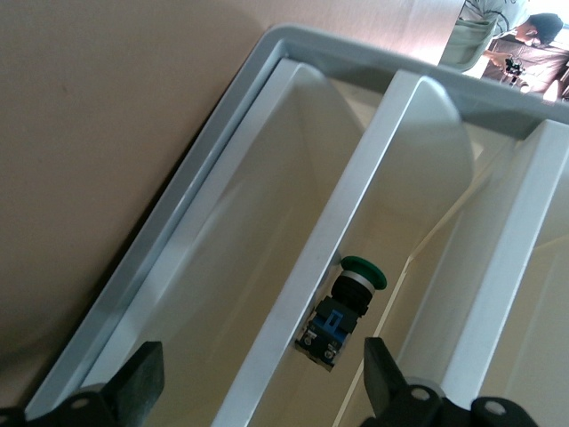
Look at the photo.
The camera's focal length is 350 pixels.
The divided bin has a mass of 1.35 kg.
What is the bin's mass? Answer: 1.35 kg
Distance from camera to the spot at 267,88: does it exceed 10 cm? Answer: Yep.
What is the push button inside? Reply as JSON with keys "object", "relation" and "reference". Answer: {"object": "push button", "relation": "in", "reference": "bin compartment"}
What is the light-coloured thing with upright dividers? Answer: A compartmented bin
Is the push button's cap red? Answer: No, it's green
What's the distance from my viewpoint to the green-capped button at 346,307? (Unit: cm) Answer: Approximately 22.2 cm.
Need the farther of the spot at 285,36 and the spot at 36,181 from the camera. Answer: The spot at 285,36.
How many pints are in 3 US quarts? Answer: There are 6 US pints in 3 US quarts.
